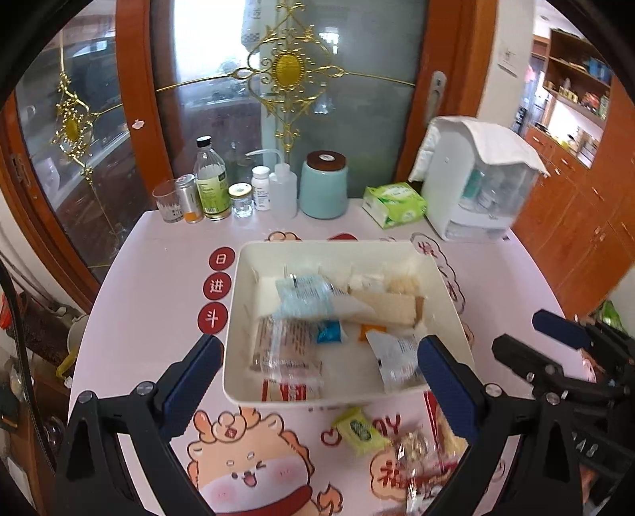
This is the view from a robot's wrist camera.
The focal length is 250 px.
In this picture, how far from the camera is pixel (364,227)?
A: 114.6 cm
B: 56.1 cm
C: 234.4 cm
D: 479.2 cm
B
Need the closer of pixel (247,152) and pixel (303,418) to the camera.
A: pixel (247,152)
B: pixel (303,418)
B
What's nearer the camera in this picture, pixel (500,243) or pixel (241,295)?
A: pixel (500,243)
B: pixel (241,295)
B
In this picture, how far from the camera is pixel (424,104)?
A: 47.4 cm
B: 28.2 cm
A
